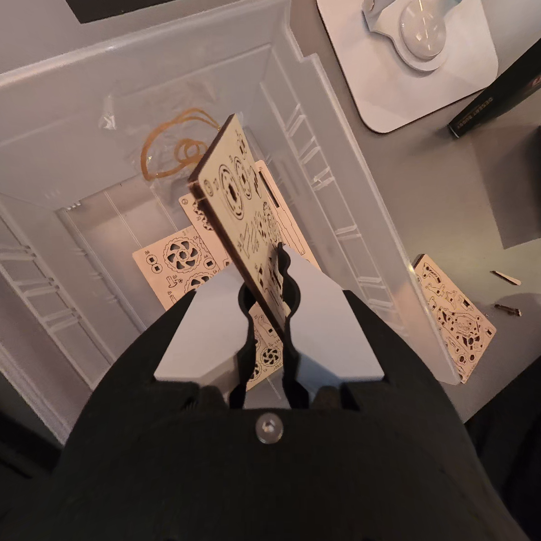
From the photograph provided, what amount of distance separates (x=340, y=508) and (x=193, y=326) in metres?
0.06

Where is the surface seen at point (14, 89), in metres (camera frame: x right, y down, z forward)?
(-0.113, -0.080, 0.100)

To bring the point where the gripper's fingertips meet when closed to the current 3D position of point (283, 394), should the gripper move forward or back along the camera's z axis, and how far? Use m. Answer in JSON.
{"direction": "forward", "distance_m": 0.093}

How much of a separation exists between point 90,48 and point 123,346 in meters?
0.18

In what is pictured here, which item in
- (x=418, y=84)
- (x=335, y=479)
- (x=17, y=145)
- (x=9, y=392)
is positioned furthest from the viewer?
(x=418, y=84)

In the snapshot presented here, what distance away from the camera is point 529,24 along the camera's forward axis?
1.029 ft

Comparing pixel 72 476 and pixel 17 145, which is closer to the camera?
pixel 72 476

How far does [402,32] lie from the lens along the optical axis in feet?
0.83

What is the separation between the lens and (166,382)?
0.06 meters

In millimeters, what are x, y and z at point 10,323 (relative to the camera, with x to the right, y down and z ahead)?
(-126, 26, 110)

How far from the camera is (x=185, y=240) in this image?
0.20 m

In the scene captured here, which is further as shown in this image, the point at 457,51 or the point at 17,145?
the point at 457,51

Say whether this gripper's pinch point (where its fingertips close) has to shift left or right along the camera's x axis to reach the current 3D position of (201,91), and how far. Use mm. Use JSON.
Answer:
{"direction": "left", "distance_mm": 47}

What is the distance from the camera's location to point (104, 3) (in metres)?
0.19

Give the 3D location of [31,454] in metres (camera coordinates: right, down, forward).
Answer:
(-0.181, 0.139, 0.172)

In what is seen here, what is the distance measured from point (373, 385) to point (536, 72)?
33.6cm

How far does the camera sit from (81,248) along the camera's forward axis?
0.19 metres

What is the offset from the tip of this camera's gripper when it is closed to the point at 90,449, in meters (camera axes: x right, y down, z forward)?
(-0.039, 0.054, -0.103)

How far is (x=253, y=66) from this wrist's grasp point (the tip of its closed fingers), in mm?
126

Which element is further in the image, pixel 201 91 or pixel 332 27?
pixel 332 27

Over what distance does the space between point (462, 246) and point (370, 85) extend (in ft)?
0.75

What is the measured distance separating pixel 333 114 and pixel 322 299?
0.12 m

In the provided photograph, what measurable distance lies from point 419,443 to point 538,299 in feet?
1.55

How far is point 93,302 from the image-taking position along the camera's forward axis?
17.1 cm

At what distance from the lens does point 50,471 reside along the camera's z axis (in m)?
0.17

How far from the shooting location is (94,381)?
0.14 meters

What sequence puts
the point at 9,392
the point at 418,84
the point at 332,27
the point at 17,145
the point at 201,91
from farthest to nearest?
the point at 418,84
the point at 332,27
the point at 9,392
the point at 201,91
the point at 17,145
